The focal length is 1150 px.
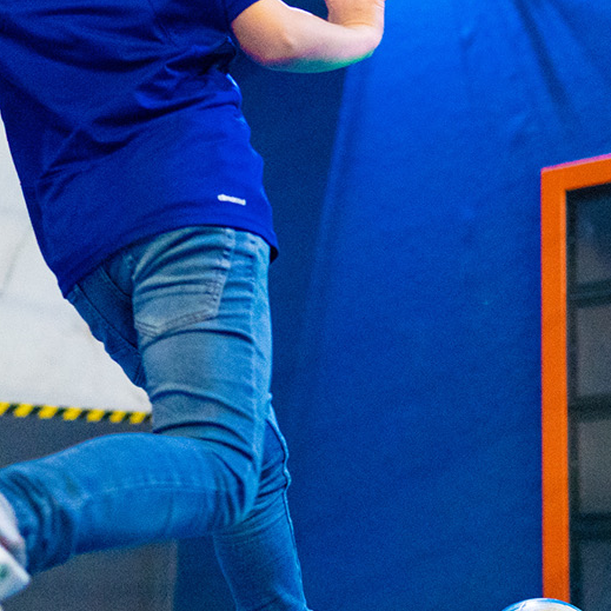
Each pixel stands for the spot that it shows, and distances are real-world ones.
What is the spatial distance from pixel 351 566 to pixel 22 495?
16.7 feet

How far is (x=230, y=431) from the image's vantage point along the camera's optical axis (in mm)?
1465

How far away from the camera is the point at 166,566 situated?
6873mm

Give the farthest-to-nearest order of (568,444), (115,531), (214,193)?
(568,444) > (214,193) > (115,531)

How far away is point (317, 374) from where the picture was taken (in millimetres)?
6523

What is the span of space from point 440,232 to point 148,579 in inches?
104

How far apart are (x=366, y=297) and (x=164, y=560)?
1991mm

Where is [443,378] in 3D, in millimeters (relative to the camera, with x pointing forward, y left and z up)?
(5932, -712, -377)

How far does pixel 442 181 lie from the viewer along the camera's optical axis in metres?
6.21

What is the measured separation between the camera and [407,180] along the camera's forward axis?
6394 mm

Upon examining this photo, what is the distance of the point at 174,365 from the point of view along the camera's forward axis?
1.49 metres

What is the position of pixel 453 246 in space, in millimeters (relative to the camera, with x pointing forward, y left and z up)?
(6060, -785, 312)

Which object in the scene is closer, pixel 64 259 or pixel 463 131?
pixel 64 259

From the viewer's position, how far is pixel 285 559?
189 cm

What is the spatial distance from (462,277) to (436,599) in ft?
5.38

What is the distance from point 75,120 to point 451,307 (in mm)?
4474

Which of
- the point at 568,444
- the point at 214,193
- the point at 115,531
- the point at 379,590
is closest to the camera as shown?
the point at 115,531

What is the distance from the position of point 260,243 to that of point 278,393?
5.06 m

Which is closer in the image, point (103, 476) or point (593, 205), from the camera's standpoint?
point (103, 476)

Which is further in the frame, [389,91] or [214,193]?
[389,91]

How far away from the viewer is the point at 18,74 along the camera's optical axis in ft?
5.64

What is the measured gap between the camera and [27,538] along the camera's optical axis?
1.21 meters

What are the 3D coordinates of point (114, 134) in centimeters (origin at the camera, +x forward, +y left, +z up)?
(163, 27, 24)
